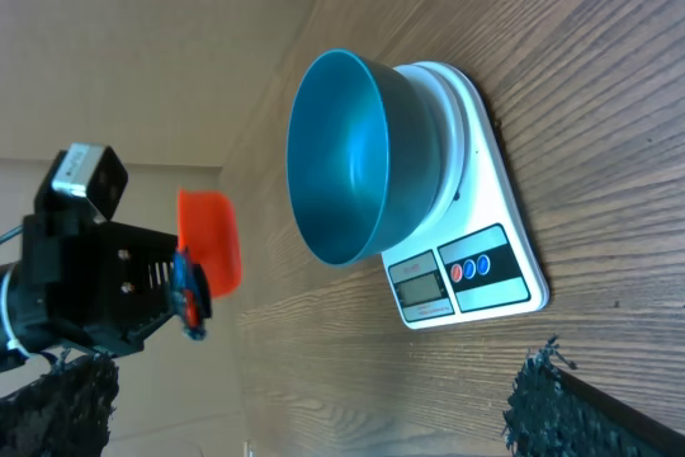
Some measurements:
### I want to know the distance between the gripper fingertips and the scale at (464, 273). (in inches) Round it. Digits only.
10

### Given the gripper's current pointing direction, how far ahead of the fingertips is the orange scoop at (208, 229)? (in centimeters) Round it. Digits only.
13

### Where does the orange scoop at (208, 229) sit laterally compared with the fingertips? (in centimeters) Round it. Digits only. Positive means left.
+6

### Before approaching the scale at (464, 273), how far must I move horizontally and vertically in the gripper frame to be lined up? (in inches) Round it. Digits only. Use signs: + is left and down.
-4, +4

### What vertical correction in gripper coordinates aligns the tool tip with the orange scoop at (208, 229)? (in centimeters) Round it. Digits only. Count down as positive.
+2

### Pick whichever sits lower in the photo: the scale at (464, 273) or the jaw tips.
the jaw tips

